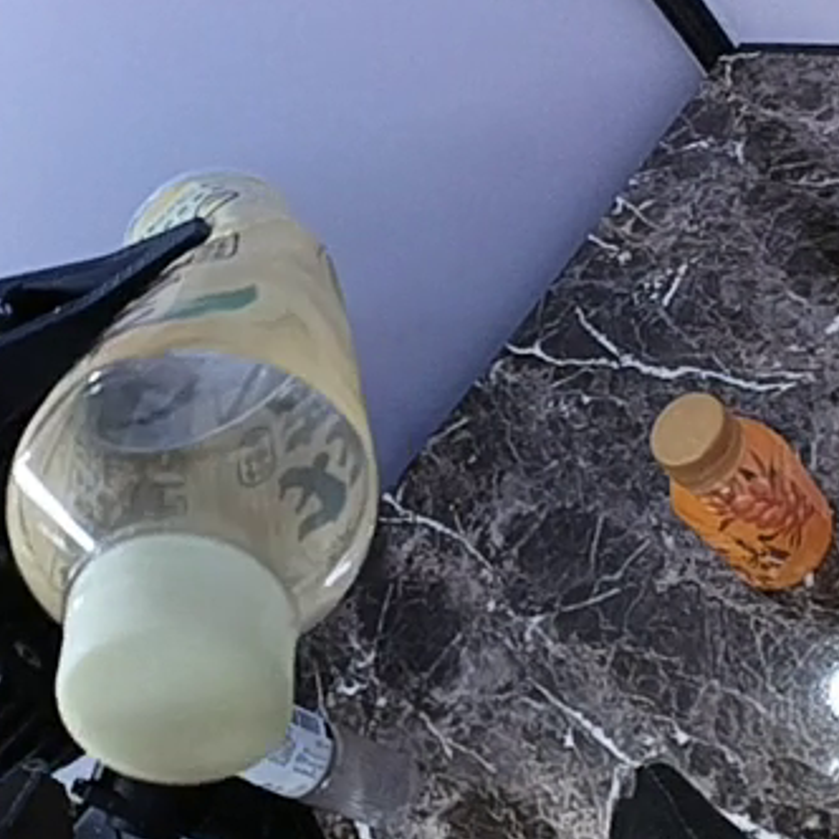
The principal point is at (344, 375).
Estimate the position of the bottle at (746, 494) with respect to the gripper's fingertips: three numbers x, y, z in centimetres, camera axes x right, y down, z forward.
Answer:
(18.1, 0.1, 26.5)
